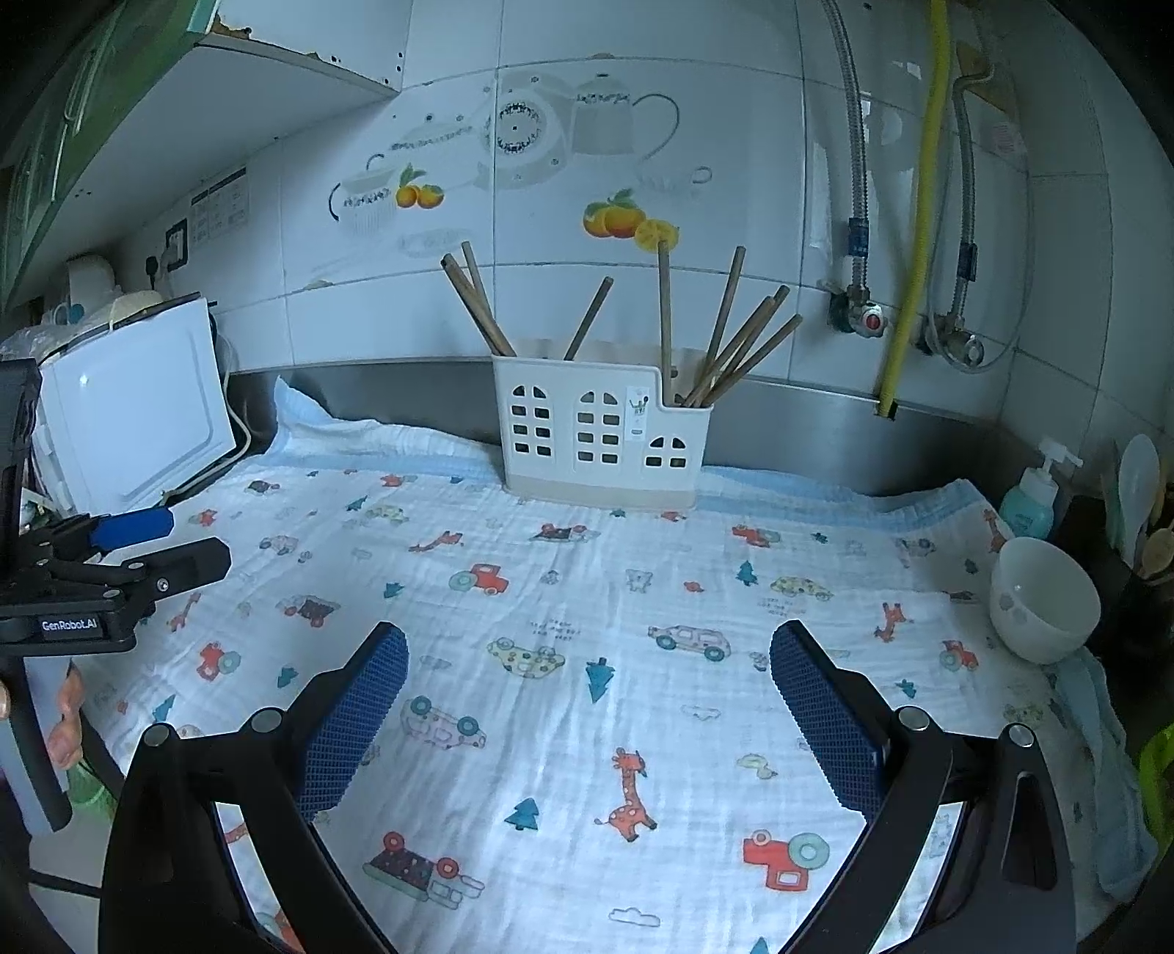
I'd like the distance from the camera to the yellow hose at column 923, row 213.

28 centimetres

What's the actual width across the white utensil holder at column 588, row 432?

19 centimetres

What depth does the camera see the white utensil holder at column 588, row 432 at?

39 centimetres

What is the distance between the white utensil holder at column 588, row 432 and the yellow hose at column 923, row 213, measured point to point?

42 centimetres

